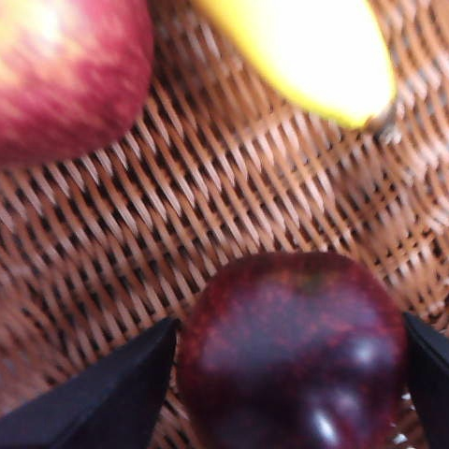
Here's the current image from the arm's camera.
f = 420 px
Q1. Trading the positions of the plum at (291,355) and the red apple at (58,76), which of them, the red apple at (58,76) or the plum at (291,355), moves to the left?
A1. The plum

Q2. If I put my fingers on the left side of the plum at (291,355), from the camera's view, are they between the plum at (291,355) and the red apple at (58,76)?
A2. Yes

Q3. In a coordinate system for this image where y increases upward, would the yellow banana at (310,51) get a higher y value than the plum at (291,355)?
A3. Yes

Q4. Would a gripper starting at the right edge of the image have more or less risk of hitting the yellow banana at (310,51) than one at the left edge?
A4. More

